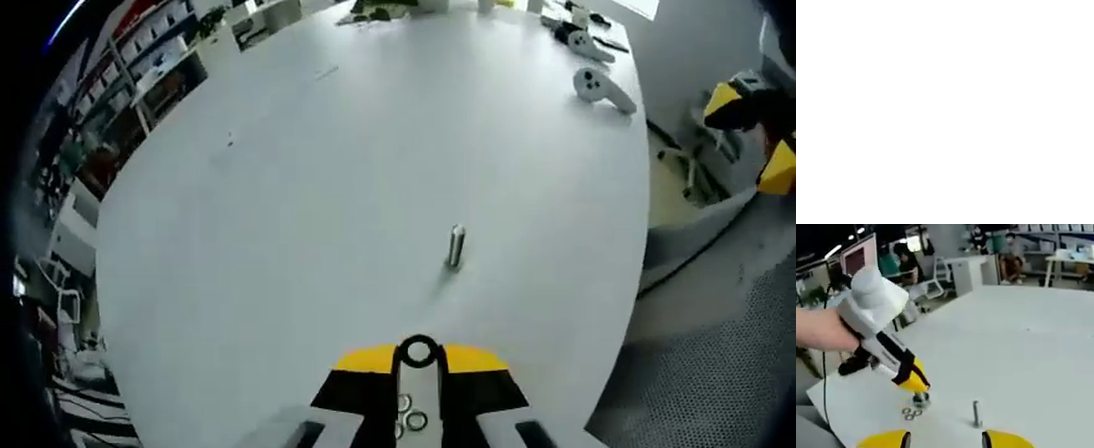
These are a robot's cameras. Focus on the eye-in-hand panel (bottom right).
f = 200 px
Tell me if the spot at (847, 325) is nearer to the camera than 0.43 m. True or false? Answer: True.
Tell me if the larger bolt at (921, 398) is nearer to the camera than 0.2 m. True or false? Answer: False.
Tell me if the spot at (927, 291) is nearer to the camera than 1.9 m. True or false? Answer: False.
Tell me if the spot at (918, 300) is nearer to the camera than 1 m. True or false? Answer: False.
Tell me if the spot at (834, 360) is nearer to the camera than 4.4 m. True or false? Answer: True.
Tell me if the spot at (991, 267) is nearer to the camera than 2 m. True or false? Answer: False.
